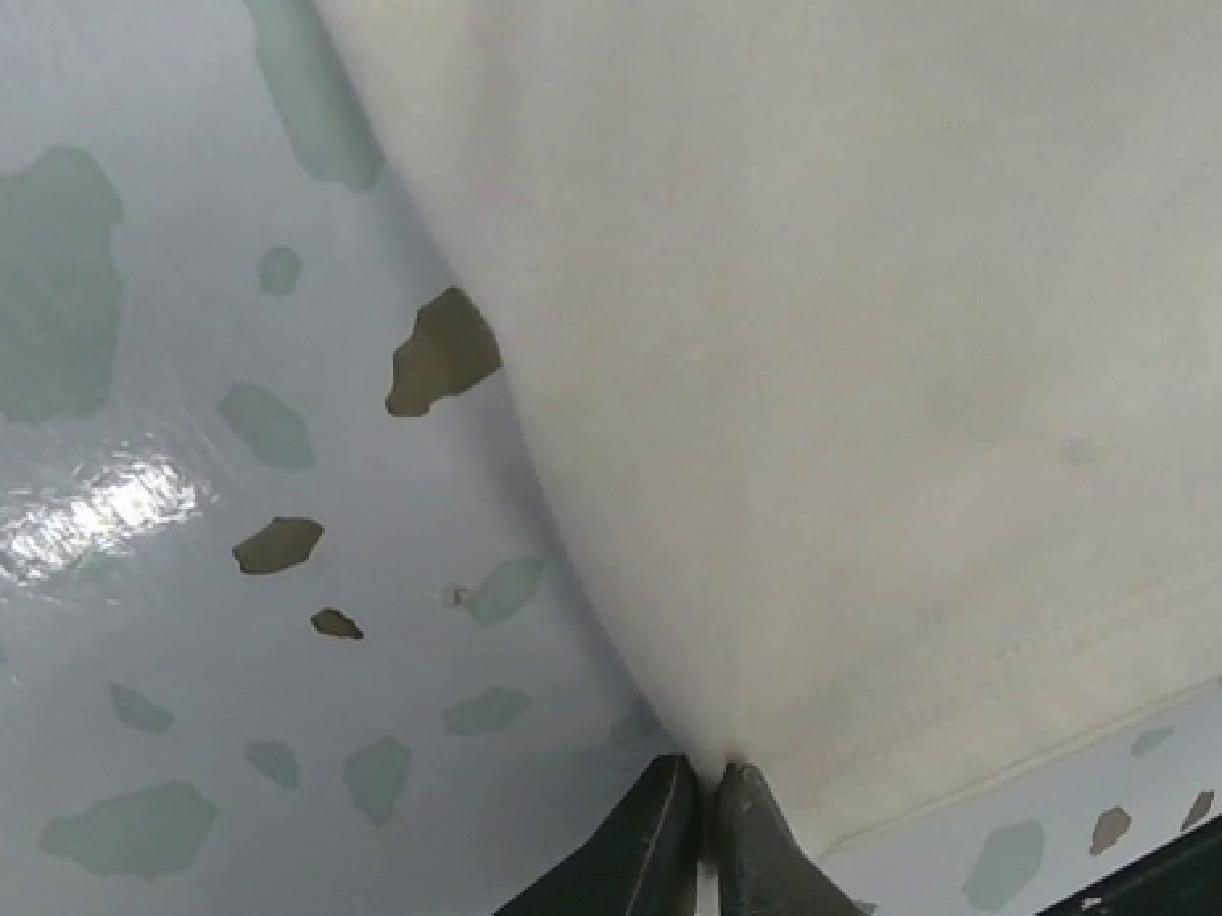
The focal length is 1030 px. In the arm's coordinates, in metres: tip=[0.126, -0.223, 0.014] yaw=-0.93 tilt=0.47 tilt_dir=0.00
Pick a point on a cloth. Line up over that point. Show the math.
Cloth: pixel (1014, 352)
Going straight down, the gripper lands at: (696, 755)
Gap right in the picture ≈ 0.044 m
Gap up in the picture ≈ 0.059 m
Picture right, in the arm's axes = (cos(yaw), sin(yaw)) = (cos(-0.93), sin(-0.93)) = (0.598, -0.802)
Picture up, in the arm's axes = (-sin(yaw), cos(yaw)) = (0.802, 0.598)
Move = gap right × picture right + gap up × picture up = 0.044 × (0.598, -0.802) + 0.059 × (0.802, 0.598) = (0.074, 0.000) m
Target = tip + move = (0.126, -0.223) + (0.074, 0.000) = (0.200, -0.223) m
Distance to move = √(0.074² + 0.000²) = 0.074 m
Lined up before the move (within 0.02 m)? 0.074 ≥ 0.02, so no
